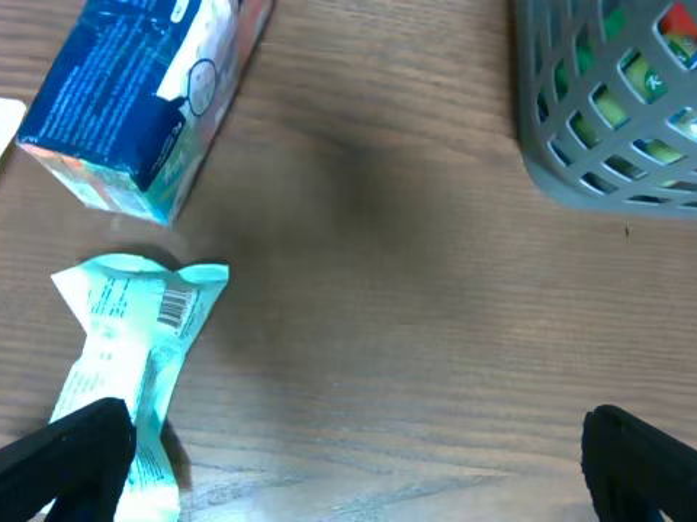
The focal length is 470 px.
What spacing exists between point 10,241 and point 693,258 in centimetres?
40.7

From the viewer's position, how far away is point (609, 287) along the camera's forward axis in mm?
287

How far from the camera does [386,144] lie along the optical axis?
0.29 meters

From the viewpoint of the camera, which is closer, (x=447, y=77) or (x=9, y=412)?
(x=9, y=412)

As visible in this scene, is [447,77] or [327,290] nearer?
[327,290]

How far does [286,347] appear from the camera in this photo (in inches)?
10.13

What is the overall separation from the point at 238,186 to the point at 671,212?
258mm

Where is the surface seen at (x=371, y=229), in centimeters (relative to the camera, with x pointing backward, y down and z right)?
(-27.9, -1.8, 1.3)

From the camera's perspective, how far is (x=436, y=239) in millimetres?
282

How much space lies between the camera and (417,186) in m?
0.29

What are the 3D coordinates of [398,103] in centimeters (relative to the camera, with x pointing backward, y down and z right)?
(-30.1, -10.1, 3.2)

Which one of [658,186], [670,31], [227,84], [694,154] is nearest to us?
[670,31]

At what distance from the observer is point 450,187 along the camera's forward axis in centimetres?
29.1

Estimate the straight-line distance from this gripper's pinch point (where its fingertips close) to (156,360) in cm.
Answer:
15.5

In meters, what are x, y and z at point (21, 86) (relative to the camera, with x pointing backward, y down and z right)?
(-0.275, -0.102, -0.191)

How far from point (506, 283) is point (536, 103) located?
0.340 ft

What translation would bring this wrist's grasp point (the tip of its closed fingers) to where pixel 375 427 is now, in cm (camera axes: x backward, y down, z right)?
(-15.7, 5.5, 1.4)

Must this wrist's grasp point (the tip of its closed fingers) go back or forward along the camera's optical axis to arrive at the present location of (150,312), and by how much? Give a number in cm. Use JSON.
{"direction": "forward", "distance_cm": 12.0}

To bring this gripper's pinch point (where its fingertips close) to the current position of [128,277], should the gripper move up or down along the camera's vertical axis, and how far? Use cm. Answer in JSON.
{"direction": "up", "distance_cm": 2.6}

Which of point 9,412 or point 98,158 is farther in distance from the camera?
point 9,412

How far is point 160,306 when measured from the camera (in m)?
0.22

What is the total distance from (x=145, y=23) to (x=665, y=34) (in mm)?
210

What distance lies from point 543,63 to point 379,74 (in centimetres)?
10.2

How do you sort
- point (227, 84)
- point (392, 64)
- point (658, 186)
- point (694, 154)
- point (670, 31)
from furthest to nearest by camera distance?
point (392, 64)
point (227, 84)
point (658, 186)
point (694, 154)
point (670, 31)

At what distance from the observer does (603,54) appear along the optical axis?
18.9 centimetres

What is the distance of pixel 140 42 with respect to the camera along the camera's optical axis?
20.8 centimetres

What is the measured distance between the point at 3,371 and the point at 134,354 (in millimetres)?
86
